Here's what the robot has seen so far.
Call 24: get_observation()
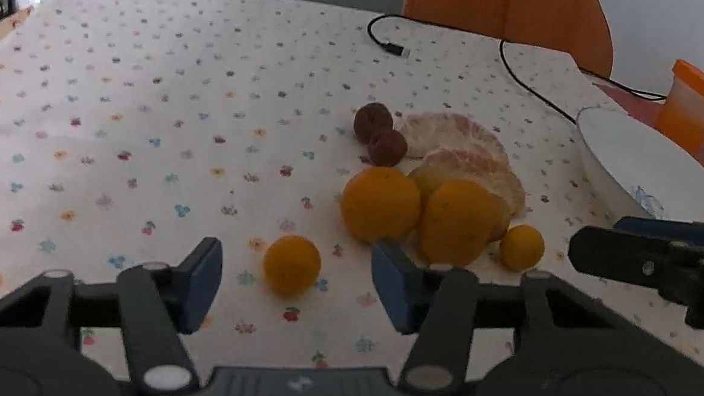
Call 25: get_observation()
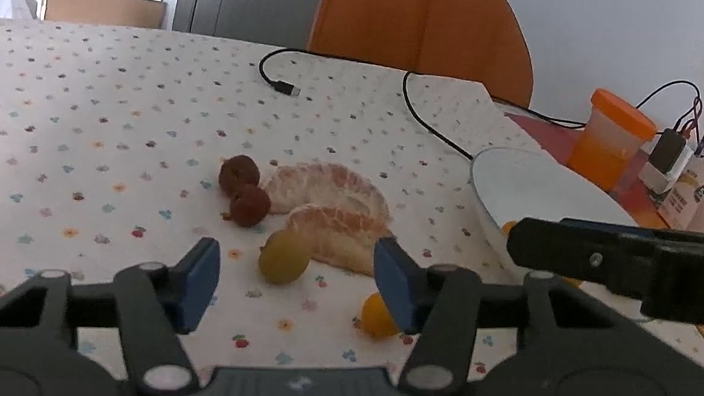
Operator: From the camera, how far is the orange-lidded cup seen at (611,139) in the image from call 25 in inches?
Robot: Around 17.9 in.
